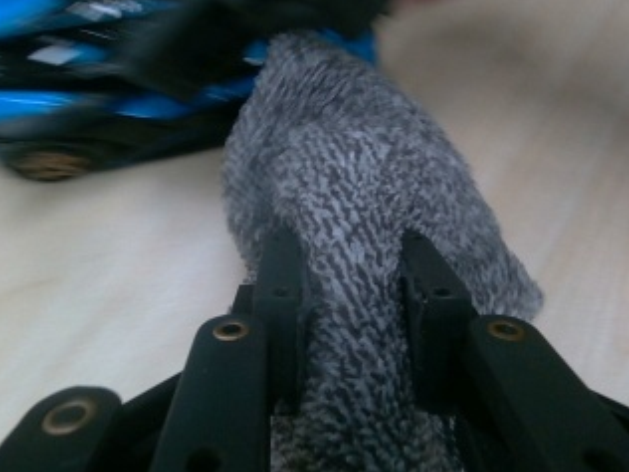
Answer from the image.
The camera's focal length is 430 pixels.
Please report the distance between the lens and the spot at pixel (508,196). about 0.167 m
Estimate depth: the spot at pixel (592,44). about 0.200 m
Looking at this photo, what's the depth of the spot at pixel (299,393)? about 0.072 m
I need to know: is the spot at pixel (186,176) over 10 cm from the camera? yes
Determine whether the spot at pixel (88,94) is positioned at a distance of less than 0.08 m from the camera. no
